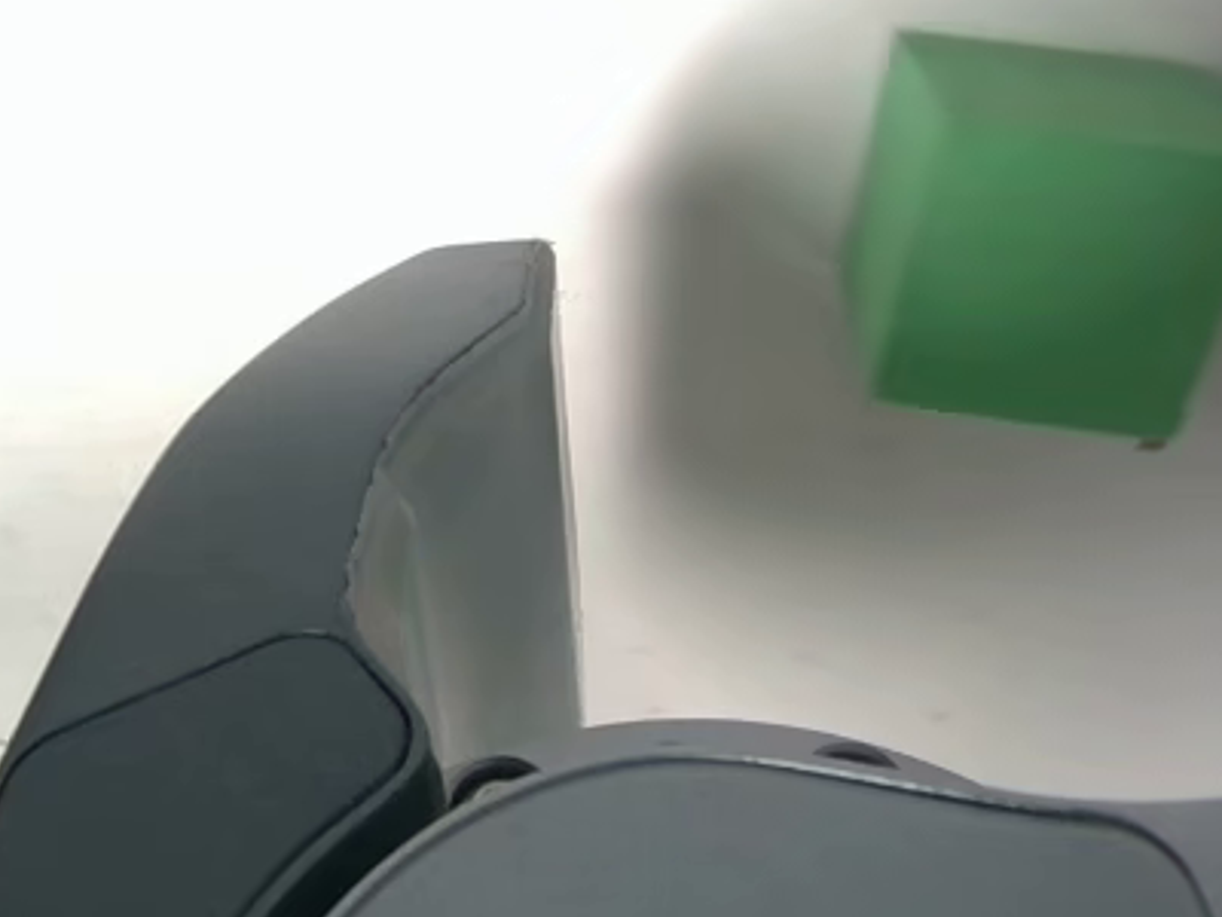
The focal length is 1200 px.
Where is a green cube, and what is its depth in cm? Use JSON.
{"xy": [1067, 209], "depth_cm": 14.0}
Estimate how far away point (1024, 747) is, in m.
0.23
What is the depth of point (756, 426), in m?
0.20
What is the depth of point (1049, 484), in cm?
20.3
